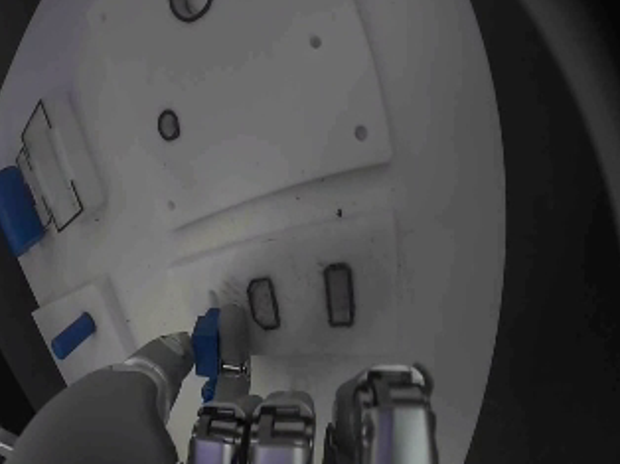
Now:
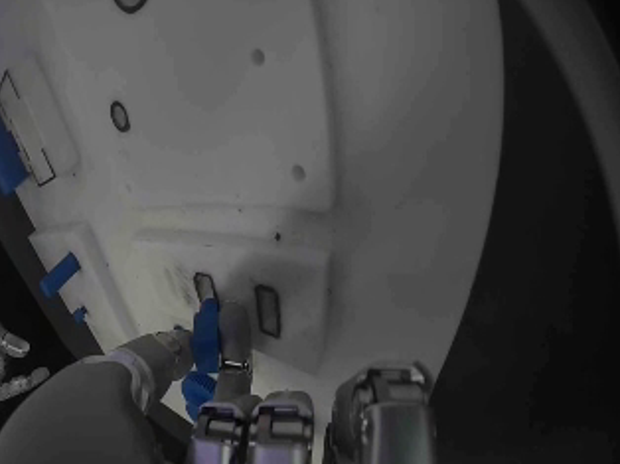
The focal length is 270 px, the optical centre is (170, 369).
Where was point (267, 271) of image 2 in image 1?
[334, 249]
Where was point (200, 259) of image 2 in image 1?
[257, 261]
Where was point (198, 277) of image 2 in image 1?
[252, 286]
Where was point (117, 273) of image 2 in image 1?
[140, 329]
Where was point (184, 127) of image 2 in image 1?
[244, 116]
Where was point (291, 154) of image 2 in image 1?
[352, 116]
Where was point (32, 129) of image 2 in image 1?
[59, 163]
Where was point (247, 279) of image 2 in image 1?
[314, 264]
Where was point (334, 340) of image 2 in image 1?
[404, 310]
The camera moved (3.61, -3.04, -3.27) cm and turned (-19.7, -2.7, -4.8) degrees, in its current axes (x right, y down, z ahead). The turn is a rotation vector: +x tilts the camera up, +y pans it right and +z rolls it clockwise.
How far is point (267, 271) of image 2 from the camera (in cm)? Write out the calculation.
Match in image 1: (334, 249)
Lens distortion: too large to triangulate
Depth by eye ≈ 10.6 cm
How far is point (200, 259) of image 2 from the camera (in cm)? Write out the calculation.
Match in image 1: (257, 261)
Lens distortion: too large to triangulate
Depth by eye ≈ 13.1 cm
